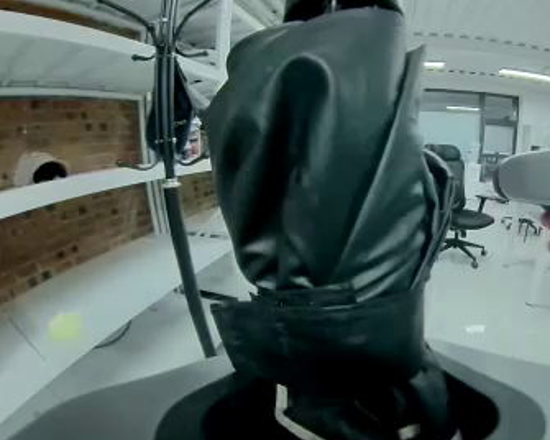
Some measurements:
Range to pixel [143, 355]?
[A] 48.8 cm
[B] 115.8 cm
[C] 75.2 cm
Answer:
[B] 115.8 cm
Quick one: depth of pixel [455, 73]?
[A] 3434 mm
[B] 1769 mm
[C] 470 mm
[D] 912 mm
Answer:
[A] 3434 mm
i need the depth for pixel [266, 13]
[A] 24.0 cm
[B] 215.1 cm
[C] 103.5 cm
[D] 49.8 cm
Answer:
[B] 215.1 cm
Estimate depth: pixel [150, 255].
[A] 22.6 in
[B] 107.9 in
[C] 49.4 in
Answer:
[C] 49.4 in
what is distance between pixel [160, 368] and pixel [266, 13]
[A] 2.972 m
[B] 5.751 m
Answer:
[A] 2.972 m
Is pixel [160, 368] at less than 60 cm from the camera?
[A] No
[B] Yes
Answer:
[A] No
